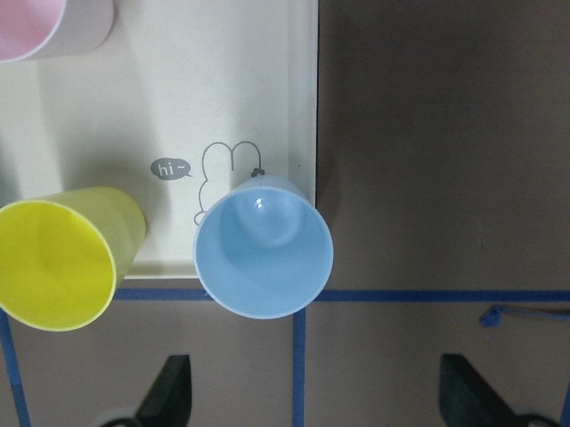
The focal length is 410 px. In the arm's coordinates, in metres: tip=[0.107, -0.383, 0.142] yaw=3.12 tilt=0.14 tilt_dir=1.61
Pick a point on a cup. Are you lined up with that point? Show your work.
Cup: pixel (69, 244)
Spot straight below the gripper: (306, 271)
Gap right in the image ≈ -0.159 m
Gap up in the image ≈ 0.012 m
Image right, in the arm's axes = (cos(yaw), sin(yaw)) = (cos(3.12), sin(3.12)) = (-1.000, 0.022)
Image up, in the arm's axes = (-sin(yaw), cos(yaw)) = (-0.022, -1.000)
Move = gap right × image right + gap up × image up = -0.159 × (-1.000, 0.022) + 0.012 × (-0.022, -1.000) = (0.159, -0.015) m
Goal = tip + move = (0.107, -0.383) + (0.159, -0.015) = (0.266, -0.398) m
Distance to move = √(0.159² + (-0.015)²) = 0.160 m
Lined up (within 0.02 m)? 0.160 ≥ 0.02, so no
